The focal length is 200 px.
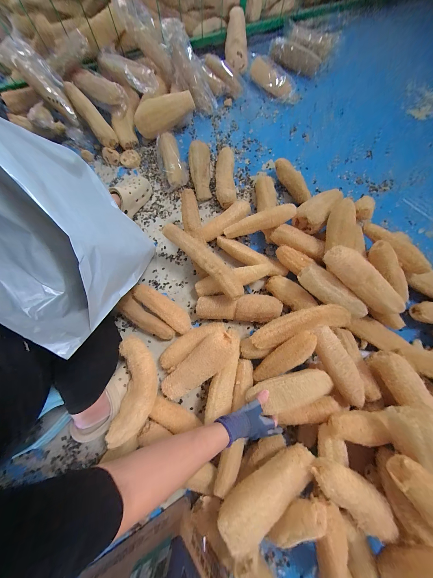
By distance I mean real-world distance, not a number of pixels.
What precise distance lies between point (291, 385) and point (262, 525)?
0.847ft

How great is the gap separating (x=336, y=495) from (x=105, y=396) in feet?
1.777

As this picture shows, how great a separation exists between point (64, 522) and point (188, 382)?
329mm

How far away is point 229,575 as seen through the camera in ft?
1.599

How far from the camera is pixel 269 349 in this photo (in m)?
0.541

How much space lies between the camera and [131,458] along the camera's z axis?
0.312 metres

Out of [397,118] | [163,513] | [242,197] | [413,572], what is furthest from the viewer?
[397,118]

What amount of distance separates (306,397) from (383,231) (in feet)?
1.712

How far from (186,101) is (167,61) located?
244mm

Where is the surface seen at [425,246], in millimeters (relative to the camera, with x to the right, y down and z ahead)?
(755, -153, 713)

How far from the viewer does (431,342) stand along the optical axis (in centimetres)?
62.1

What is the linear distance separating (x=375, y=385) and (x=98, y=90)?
4.636 ft

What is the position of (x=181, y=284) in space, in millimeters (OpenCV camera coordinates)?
(-122, -15, 683)

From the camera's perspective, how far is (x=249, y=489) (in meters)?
0.409

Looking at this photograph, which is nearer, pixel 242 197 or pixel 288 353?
pixel 288 353

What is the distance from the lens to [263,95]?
87.8cm

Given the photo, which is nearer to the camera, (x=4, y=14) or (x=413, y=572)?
(x=413, y=572)

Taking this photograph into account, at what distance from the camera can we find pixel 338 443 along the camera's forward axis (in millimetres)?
445

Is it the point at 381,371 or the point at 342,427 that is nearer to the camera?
the point at 342,427

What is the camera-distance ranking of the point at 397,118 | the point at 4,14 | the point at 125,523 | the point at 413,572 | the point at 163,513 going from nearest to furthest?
the point at 125,523 → the point at 413,572 → the point at 163,513 → the point at 397,118 → the point at 4,14

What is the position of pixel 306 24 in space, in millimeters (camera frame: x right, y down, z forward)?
(459, -1351, 1008)

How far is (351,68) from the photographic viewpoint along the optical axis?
0.914 metres

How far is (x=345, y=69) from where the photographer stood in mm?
909
